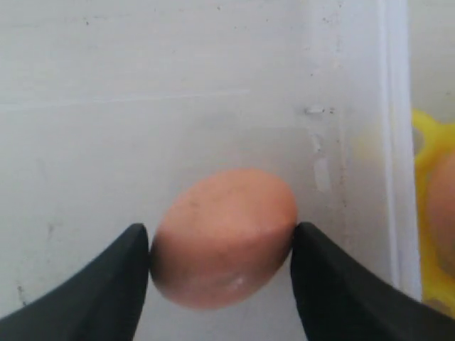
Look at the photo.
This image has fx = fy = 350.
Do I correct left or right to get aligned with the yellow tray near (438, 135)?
My answer: right.
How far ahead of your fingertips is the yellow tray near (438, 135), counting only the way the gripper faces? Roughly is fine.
26 mm forward.
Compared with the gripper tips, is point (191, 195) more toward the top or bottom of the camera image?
Point (191, 195) is closer to the top edge than the gripper tips.
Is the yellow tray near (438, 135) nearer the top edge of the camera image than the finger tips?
Yes.
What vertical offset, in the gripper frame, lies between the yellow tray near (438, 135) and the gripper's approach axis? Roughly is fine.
Just 33 mm up.
